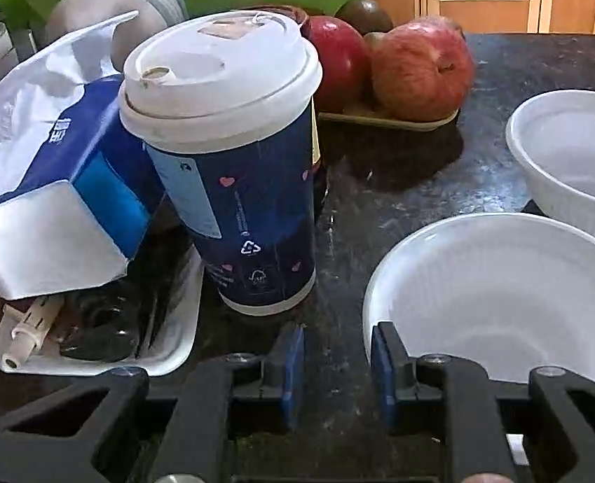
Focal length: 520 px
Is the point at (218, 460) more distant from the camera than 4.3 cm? yes
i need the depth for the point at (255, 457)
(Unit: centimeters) about 23.8 cm
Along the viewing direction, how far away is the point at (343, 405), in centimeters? about 25.2 cm
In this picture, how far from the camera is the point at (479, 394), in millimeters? about 86 mm
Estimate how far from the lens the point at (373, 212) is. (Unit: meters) about 0.350 m
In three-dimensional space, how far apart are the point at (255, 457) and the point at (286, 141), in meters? about 0.149 m
